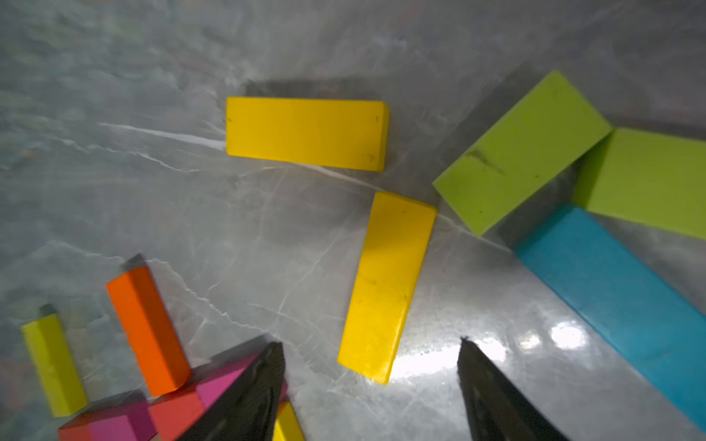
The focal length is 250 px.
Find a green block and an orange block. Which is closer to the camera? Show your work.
Green block: at (552, 126), depth ≈ 9.7 cm
Orange block: at (133, 293), depth ≈ 18.2 cm
Depths: 9.7 < 18.2
Closer to the camera: green block
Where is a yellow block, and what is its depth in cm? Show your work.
Position in the image: (400, 222)
Edge pixels: (357, 372), (407, 199)
Size in pixels = √((407 − 357)² + (372 − 199)²) = 180 px
Physical size ≈ 9.1 cm
Distance from the camera = focal length × physical size ÷ size in pixels = 250 × 9.1 ÷ 180 = 12.6 cm
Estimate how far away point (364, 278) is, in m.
0.126
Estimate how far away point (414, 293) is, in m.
0.133
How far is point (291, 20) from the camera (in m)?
0.138
